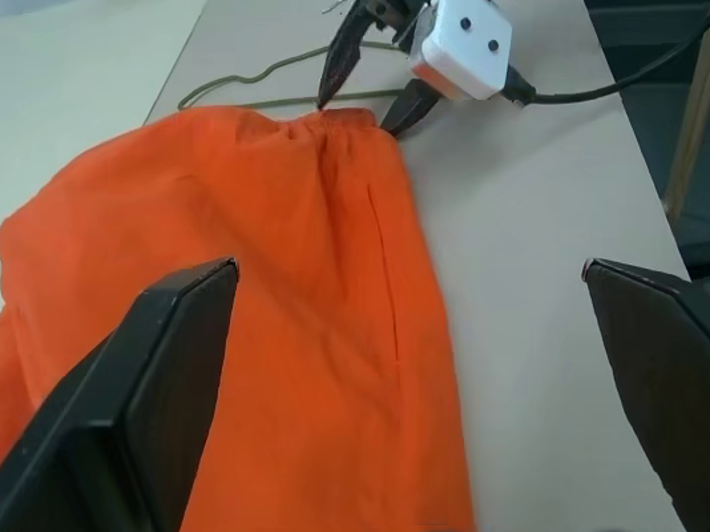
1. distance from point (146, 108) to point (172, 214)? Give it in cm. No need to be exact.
Roughly 26 cm in a straight line.
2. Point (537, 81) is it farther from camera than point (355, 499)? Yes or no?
Yes
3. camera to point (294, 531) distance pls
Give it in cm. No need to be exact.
Roughly 21 cm from the viewpoint.
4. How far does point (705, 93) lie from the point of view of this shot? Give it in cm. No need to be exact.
Maybe 75 cm.
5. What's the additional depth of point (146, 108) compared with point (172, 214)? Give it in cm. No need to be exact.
Point (146, 108) is 21 cm farther back.
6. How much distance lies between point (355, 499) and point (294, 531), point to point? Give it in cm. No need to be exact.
It's about 3 cm.
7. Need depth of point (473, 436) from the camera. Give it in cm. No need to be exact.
About 23 cm from the camera.
